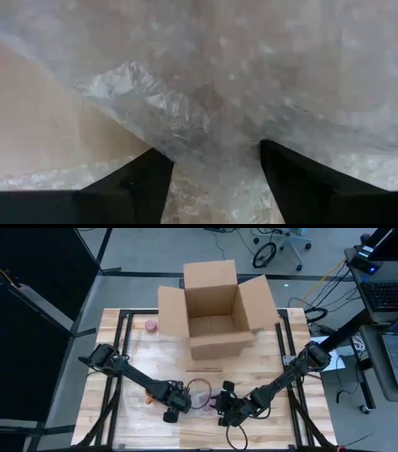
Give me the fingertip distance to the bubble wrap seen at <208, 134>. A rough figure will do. About 2 cm.
